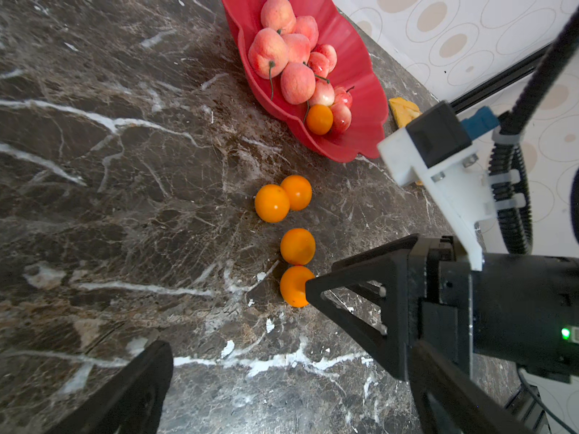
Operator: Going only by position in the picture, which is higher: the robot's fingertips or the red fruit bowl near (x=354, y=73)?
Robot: In the picture, the red fruit bowl near (x=354, y=73) appears higher than the robot's fingertips.
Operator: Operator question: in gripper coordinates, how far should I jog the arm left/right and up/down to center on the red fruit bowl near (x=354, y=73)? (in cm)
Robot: Move 9.7cm right and 10.3cm up.
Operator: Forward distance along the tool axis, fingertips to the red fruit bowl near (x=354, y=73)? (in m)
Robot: I'd say 0.350m.
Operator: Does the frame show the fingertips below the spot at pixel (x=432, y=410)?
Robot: No.
